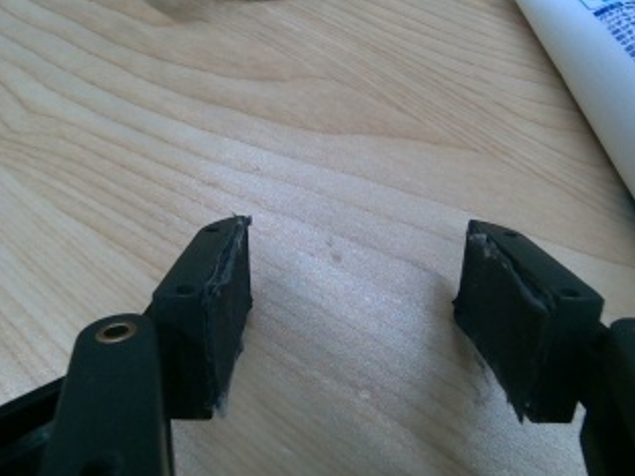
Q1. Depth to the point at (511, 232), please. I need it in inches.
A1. Roughly 3.4 in

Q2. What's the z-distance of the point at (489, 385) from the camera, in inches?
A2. Roughly 3.9 in

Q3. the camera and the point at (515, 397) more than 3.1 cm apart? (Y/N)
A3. Y

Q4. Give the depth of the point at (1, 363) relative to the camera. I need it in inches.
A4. Roughly 4.0 in

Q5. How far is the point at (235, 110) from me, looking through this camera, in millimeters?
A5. Roughly 139 mm

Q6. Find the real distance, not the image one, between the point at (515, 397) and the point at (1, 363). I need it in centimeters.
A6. Roughly 10.9 cm

